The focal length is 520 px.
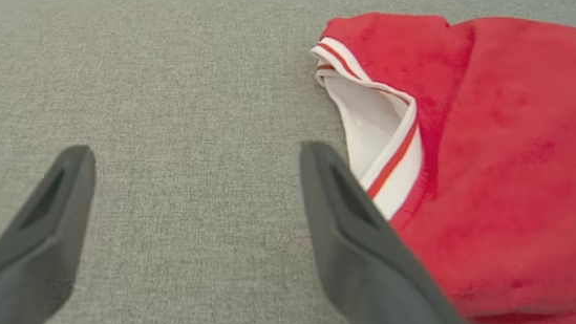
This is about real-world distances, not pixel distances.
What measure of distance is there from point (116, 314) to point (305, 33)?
20.2 cm

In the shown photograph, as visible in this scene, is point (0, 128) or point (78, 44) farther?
point (78, 44)

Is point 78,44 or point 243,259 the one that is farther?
point 78,44

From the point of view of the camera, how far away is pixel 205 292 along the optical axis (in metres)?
0.196

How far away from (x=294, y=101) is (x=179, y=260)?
0.108 metres

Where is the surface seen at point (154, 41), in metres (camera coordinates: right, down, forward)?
(-0.080, -0.073, 0.303)

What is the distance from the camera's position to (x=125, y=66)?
0.282 m

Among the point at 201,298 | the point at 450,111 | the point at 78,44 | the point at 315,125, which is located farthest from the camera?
the point at 78,44

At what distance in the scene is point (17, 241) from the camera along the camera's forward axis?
0.077 m

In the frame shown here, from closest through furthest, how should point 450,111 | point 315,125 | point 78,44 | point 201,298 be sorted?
point 201,298
point 450,111
point 315,125
point 78,44

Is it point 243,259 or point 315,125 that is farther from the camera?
point 315,125

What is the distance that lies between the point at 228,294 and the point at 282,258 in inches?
1.02

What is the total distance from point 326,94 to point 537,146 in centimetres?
10.2

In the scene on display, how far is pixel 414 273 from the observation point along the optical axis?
0.081 metres

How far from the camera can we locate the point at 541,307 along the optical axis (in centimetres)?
17.0

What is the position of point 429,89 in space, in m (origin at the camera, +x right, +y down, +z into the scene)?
(0.061, -0.032, 0.241)

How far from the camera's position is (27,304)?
0.238ft

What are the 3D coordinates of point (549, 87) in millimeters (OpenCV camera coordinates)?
(105, -31, 234)

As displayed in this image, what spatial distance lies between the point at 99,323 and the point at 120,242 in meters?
0.033

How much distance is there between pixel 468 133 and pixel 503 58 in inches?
2.20

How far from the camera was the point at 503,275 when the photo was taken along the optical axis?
165mm

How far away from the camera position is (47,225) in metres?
0.080

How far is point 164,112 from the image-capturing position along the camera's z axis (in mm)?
256
